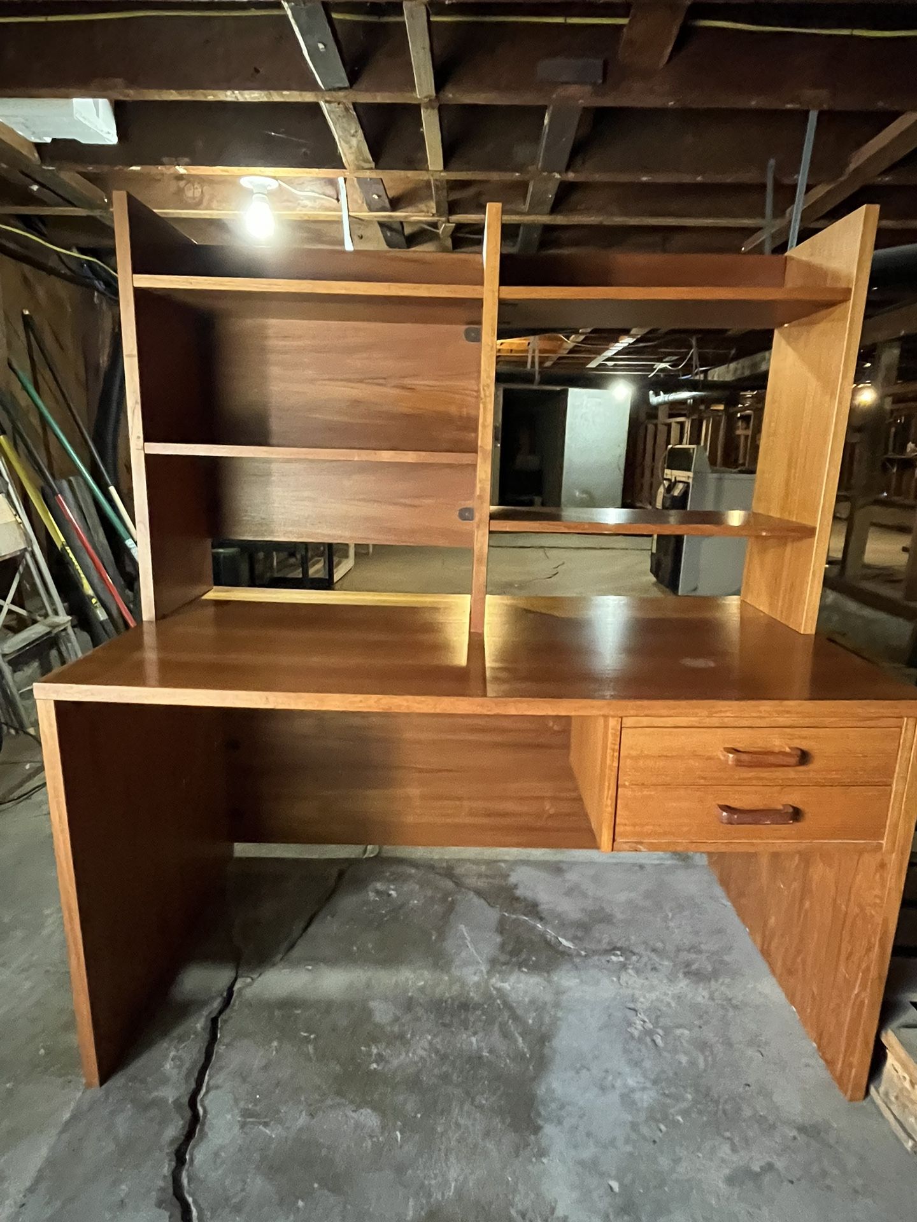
Q: Distance, the desk leg panel at (130, 855) to the ceiling plank at (548, 168)? Measure in feet. A rough figure will do. Number only.
A: 7
Q: The desk leg panel at (130, 855) or the wooden ceiling beam at (482, 144), which one's closer?
A: desk leg panel
Q: Guess how far the ceiling plank at (548, 168) is from the lens. Measure in feet. A rough figure will do. Number only.
A: 7
Q: The desk leg panel at (130, 855), length end to end? Measure in feet. A rough figure will do. Number only.
A: 2
